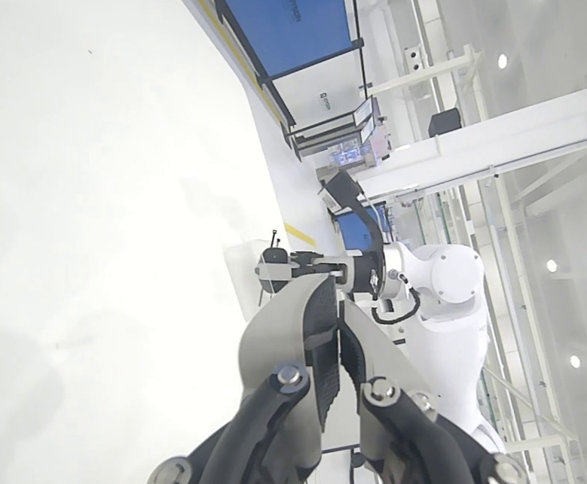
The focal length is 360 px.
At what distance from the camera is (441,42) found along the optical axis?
18.064ft

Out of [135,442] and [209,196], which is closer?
[135,442]

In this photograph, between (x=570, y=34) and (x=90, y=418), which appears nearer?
(x=90, y=418)

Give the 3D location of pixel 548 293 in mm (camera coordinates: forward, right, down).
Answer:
(4337, 3632, 702)

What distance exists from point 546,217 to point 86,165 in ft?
17.891

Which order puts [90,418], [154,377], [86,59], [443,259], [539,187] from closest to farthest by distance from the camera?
1. [90,418]
2. [154,377]
3. [86,59]
4. [443,259]
5. [539,187]

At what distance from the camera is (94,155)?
27.4 centimetres

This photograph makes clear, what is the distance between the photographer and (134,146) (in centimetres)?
32.4

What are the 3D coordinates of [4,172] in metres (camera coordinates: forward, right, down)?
(0.205, -0.149, -0.033)

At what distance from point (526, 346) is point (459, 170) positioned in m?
2.936

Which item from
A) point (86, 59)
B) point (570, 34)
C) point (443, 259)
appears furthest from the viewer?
point (570, 34)

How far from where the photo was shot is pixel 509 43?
457.3 centimetres

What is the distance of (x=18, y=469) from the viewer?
0.151 meters

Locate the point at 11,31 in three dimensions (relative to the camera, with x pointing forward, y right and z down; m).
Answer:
(0.244, -0.164, -0.121)

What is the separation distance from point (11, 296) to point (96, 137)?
14.2 cm

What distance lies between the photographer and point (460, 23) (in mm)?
5445

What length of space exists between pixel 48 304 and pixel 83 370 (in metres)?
0.041

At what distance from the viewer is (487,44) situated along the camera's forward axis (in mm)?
4947

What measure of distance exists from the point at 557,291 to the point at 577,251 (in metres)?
0.667

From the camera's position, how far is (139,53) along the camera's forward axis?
1.254 ft

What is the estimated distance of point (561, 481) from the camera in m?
3.955

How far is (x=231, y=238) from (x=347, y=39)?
3.039m

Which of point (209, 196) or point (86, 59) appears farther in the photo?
point (209, 196)
